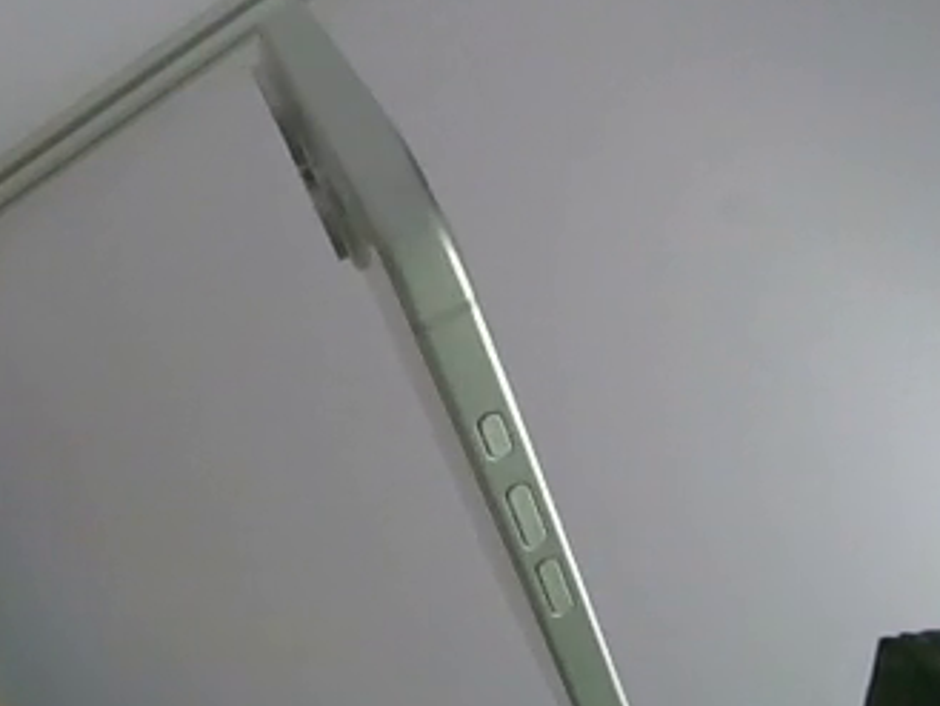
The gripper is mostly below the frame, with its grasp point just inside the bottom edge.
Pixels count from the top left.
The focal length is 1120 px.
* **the phone lateral position vs fingertips (centimetres; use signs: + is left):** 0.3
* **forward gap from the fingertips along the tool axis to the phone (centimetres):** 3.9
* **Cam-frame gripper up/down to face the phone:** up
